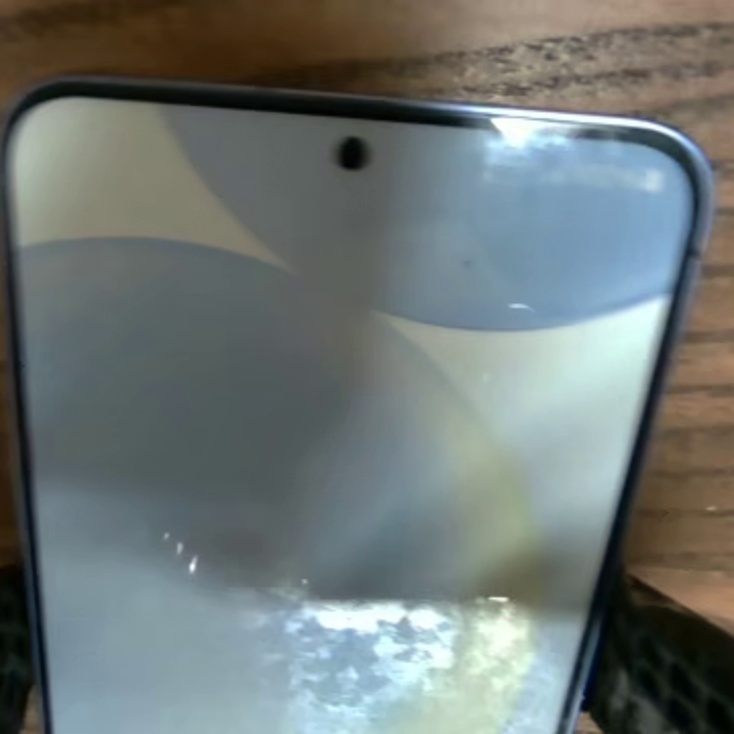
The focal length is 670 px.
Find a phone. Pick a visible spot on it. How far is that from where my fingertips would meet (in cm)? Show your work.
Where the fingertips would meet: pixel (315, 602), depth ≈ 9.5 cm
Phone: pixel (349, 288), depth ≈ 7.0 cm
Ahead = object depth − fingertip depth = 7.0 − 9.5 = -2.5 cm
Right of the fingertips ≈ 0.4 cm
Down from the fingertips ≈ -4.2 cm
Straight-line distance = √(ahead² + right² + down²) = √((-2.5)² + 0.4² + (-4.2)²) = 4.9 cm
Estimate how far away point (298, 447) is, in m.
0.076
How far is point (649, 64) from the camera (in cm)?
7.3
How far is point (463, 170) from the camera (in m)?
0.066
